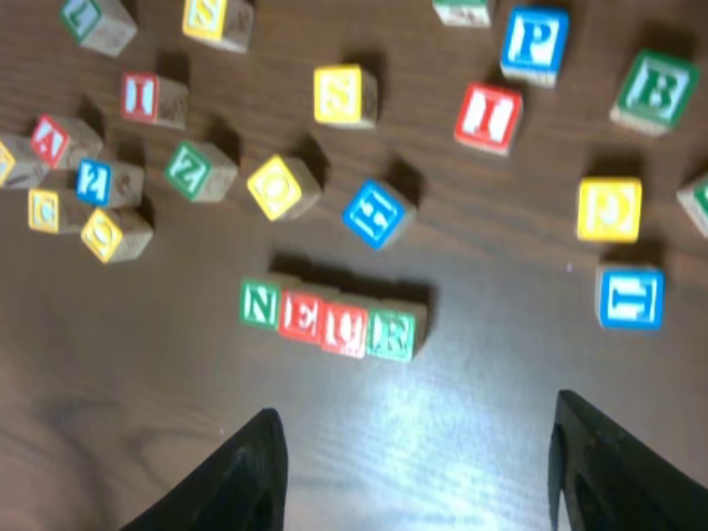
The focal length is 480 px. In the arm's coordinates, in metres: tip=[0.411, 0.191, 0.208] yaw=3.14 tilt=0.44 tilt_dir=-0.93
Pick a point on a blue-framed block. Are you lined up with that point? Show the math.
Blue-framed block: at (630, 286)
Where the gripper would land: (499, 294)
Offset right in the image ≈ 0.071 m
Offset up in the image ≈ 0.011 m
Image right, in the arm's axes = (cos(yaw), sin(yaw)) = (cos(3.14), sin(3.14)) = (-1.000, 0.002)
Image up, in the arm's axes = (-sin(yaw), cos(yaw)) = (-0.002, -1.000)
Move = offset right × image right + offset up × image up = 0.071 × (-1.000, 0.002) + 0.011 × (-0.002, -1.000) = (-0.071, -0.011) m
Goal = tip + move = (0.411, 0.191) + (-0.071, -0.011) = (0.340, 0.180) m
Distance to move = √((-0.071)² + (-0.011)²) = 0.072 m
Lined up (within 0.02 m)? 0.072 ≥ 0.02, so no
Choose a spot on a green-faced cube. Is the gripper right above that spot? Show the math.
Green-faced cube: at (663, 80)
Where the gripper would land: (499, 294)
Offset right in the image ≈ 0.082 m
Offset up in the image ≈ 0.115 m
Image right, in the arm's axes = (cos(yaw), sin(yaw)) = (cos(3.14), sin(3.14)) = (-1.000, 0.002)
Image up, in the arm's axes = (-sin(yaw), cos(yaw)) = (-0.002, -1.000)
Move = offset right × image right + offset up × image up = 0.082 × (-1.000, 0.002) + 0.115 × (-0.002, -1.000) = (-0.082, -0.115) m
Goal = tip + move = (0.411, 0.191) + (-0.082, -0.115) = (0.329, 0.076) m
Distance to move = √((-0.082)² + (-0.115)²) = 0.141 m
Lined up (within 0.02 m)? 0.141 ≥ 0.02, so no
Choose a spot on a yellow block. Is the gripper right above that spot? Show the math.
Yellow block: at (609, 193)
Where the gripper would land: (499, 294)
Offset right in the image ≈ 0.059 m
Offset up in the image ≈ 0.059 m
Image right, in the arm's axes = (cos(yaw), sin(yaw)) = (cos(3.14), sin(3.14)) = (-1.000, 0.002)
Image up, in the arm's axes = (-sin(yaw), cos(yaw)) = (-0.002, -1.000)
Move = offset right × image right + offset up × image up = 0.059 × (-1.000, 0.002) + 0.059 × (-0.002, -1.000) = (-0.059, -0.059) m
Goal = tip + move = (0.411, 0.191) + (-0.059, -0.059) = (0.352, 0.132) m
Distance to move = √((-0.059)² + (-0.059)²) = 0.083 m
Lined up (within 0.02 m)? 0.083 ≥ 0.02, so no
